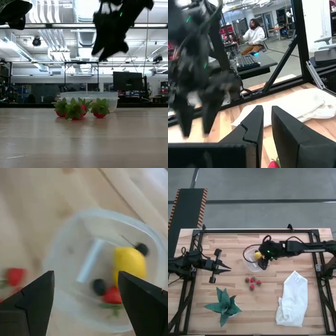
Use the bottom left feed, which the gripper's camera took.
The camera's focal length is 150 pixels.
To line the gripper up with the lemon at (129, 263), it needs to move 6.6 cm to the right.
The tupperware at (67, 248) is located 17.2 cm from the end effector's fingertips.
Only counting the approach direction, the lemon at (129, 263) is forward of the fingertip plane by 10.1 cm.
